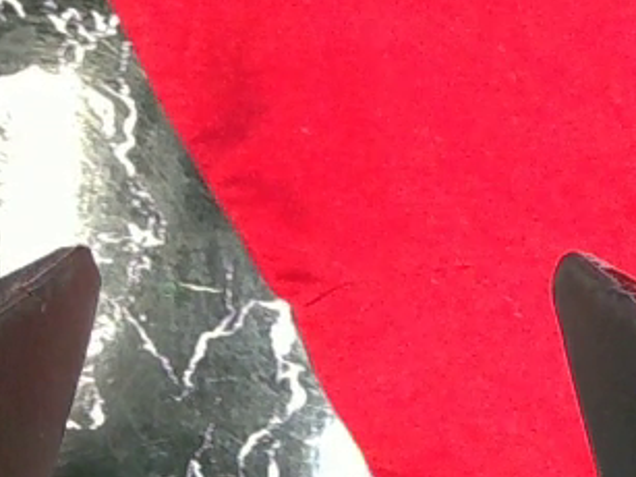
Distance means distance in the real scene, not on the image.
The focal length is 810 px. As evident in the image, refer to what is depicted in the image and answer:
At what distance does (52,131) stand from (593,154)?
208 mm

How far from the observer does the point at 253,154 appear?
11.78 inches

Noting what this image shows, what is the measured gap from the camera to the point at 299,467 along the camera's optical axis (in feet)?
1.090

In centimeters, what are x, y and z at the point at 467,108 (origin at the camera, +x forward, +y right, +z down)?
(30.9, 5.8, -5.0)

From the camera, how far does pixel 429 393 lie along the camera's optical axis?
32.3cm

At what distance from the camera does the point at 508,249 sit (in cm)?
32.0

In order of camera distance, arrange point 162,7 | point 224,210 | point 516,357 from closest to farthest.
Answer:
point 162,7
point 224,210
point 516,357

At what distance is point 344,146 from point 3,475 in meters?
0.209

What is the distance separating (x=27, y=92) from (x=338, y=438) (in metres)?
0.180

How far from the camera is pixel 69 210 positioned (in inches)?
11.89

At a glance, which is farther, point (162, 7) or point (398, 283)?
point (398, 283)

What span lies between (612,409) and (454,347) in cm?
19.8

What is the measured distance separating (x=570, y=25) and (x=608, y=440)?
221mm

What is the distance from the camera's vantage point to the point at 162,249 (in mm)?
309

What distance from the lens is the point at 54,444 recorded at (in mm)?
135

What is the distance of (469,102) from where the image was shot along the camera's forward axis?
12.13 inches

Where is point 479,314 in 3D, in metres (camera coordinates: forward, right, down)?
(0.321, 0.064, 0.029)

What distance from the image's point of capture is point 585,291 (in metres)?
0.138

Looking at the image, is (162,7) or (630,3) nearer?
(162,7)

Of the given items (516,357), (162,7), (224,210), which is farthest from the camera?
(516,357)

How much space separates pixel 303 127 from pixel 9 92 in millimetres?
108

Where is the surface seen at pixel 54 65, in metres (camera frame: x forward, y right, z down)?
(0.292, -0.096, -0.063)
